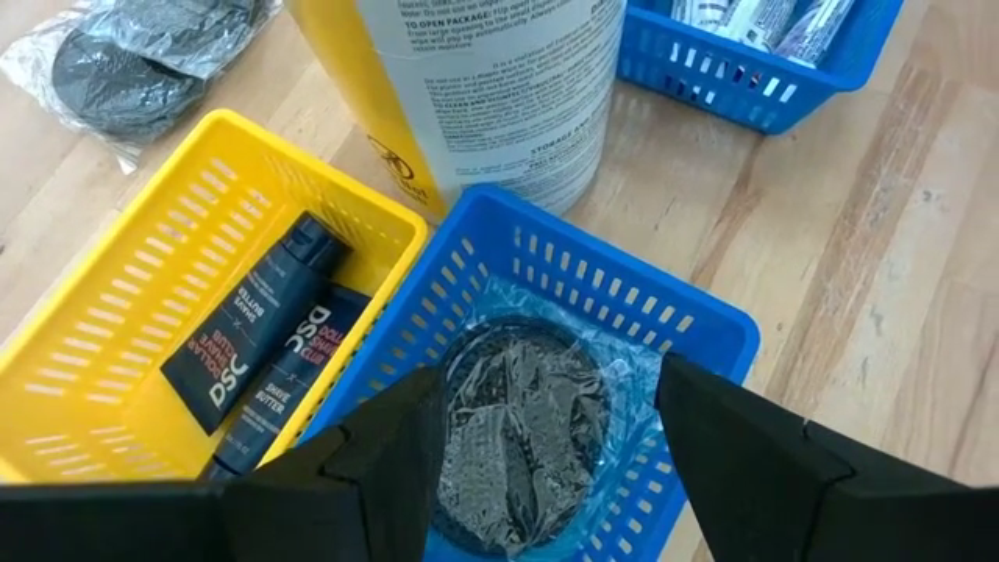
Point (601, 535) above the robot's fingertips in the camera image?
no
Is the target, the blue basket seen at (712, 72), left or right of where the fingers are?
right
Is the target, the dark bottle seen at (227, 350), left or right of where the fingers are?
left
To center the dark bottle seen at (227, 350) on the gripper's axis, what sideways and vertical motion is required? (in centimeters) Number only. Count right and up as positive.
-13.2, -4.6
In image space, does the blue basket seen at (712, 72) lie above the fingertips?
yes
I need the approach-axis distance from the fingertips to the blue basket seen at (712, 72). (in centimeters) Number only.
13.8
